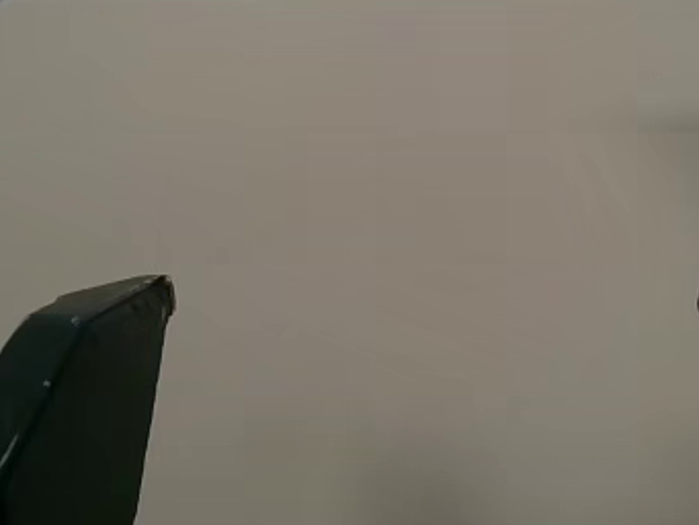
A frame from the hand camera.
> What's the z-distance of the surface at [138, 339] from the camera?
Maybe 4 inches.
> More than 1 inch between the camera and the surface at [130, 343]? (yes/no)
Yes.
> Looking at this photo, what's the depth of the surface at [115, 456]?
Estimated at 3 inches.
